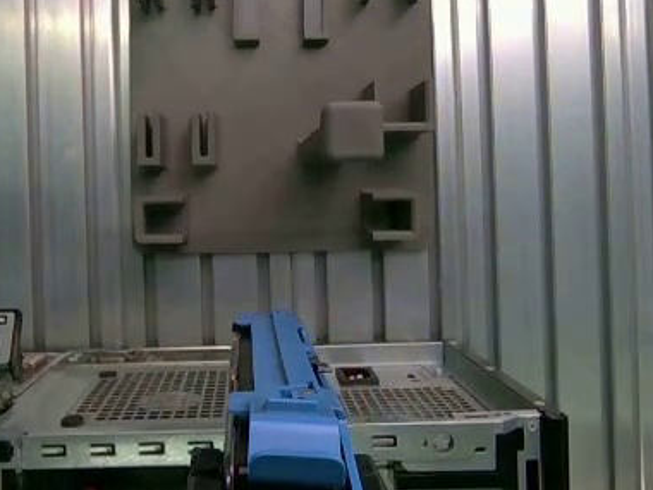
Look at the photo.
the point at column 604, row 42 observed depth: 49.5 cm.
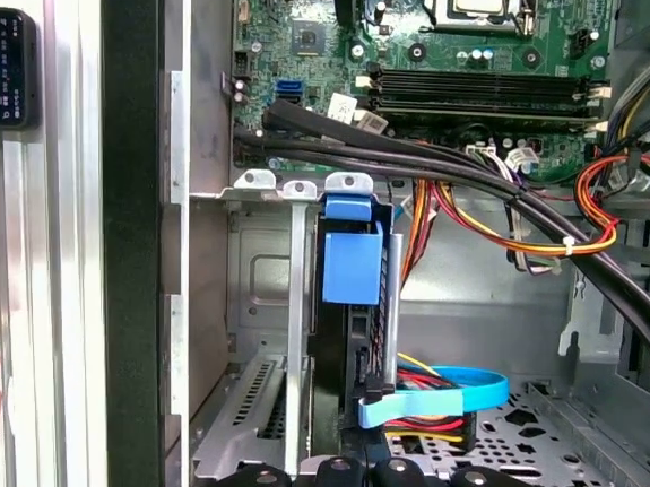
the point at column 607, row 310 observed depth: 25.9 cm.
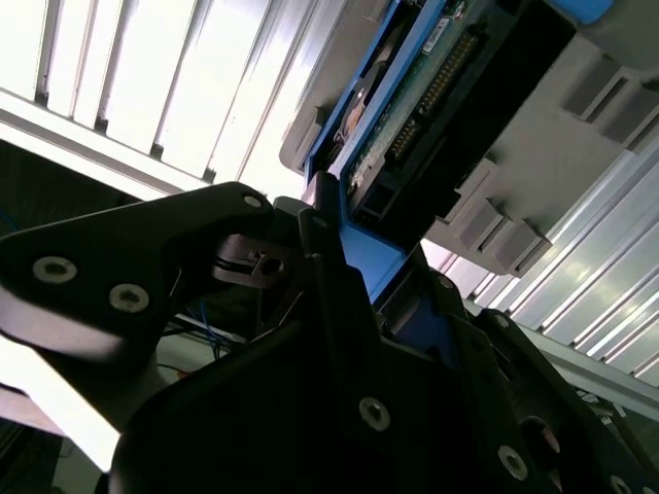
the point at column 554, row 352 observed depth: 38.5 cm.
